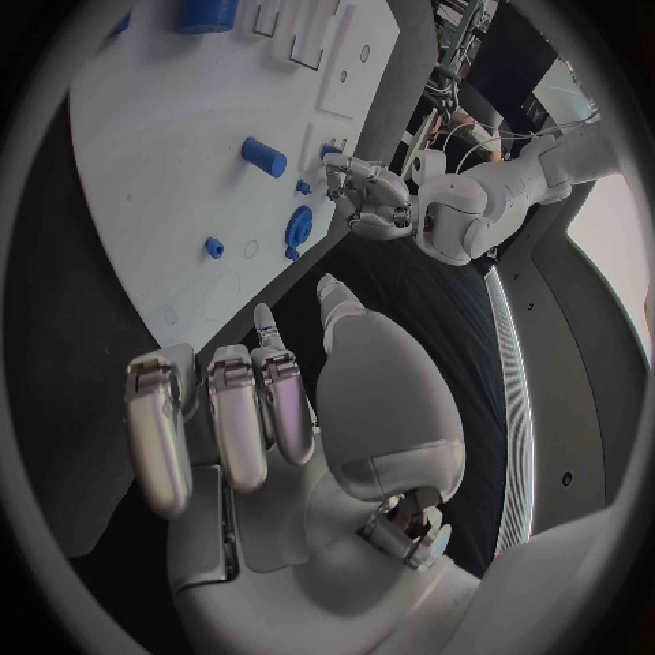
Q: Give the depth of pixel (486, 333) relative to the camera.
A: 148.0 centimeters.
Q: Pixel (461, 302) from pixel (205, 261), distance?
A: 203.7 centimeters.
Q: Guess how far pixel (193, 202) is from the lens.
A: 10.3 centimeters.
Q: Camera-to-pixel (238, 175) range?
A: 12.5 centimeters.
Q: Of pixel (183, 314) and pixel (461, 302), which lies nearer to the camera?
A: Pixel (183, 314).
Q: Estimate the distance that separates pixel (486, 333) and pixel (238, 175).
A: 227.3 centimeters.
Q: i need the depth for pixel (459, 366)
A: 105.4 centimeters.
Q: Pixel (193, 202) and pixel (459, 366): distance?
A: 144.6 centimeters.
